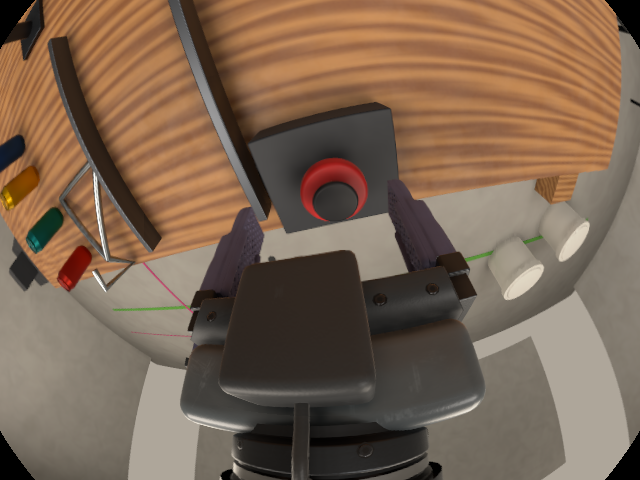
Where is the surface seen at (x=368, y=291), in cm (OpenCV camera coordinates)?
(1.6, 1.7, 7.1)

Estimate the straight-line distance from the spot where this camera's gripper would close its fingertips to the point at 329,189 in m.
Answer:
0.017

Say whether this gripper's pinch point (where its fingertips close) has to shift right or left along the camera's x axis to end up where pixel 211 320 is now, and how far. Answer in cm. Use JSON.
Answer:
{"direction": "left", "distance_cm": 4.1}

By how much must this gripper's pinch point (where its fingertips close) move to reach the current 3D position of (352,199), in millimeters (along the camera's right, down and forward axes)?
(24, -9, 10)

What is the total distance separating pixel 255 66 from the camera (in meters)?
0.171

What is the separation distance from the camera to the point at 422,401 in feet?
0.134

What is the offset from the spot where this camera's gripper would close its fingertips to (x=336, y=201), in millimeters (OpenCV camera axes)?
(12, -7, 11)

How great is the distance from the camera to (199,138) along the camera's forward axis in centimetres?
21.7

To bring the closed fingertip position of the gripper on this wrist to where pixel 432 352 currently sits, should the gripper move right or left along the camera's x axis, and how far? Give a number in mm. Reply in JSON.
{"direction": "right", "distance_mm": 29}

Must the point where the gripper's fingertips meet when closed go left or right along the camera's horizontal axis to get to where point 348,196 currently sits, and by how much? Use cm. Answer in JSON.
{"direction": "right", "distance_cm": 2.0}

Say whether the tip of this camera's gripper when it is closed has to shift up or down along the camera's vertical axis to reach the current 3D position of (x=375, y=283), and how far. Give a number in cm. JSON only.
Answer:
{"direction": "down", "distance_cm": 3.6}

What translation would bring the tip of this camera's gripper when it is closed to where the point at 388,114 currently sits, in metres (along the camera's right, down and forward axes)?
(0.057, -0.085, 0.008)

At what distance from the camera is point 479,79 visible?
0.542 feet

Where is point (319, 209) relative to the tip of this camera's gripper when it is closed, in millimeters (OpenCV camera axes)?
(-1, -2, 16)

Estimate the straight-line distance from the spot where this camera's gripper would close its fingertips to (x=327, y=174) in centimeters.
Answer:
3.0

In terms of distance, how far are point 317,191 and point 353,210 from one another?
0.106 ft

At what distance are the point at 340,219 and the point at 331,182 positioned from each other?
33 mm

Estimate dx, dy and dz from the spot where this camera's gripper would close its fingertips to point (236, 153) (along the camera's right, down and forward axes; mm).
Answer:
(-83, -64, 44)

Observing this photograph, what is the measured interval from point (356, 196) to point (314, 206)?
3.3 cm

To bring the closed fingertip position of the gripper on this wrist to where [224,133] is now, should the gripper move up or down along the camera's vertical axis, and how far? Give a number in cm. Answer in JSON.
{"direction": "up", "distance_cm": 8.0}
